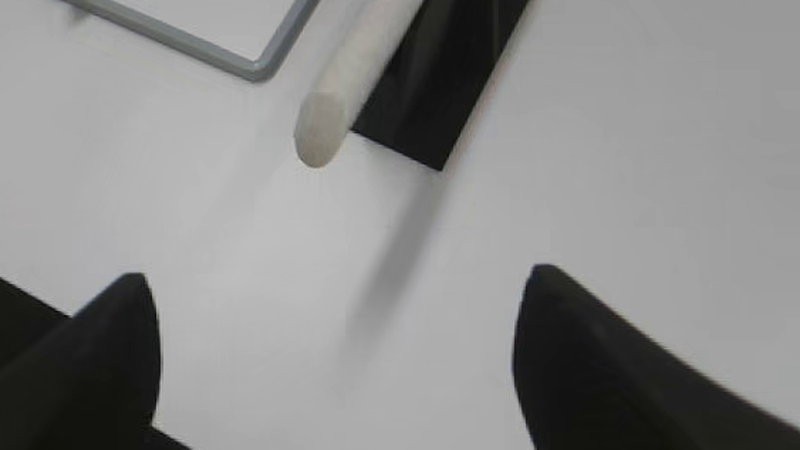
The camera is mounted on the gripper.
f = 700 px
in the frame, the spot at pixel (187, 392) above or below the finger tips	below
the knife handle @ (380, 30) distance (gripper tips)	15.3 centimeters
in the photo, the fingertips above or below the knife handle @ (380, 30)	below
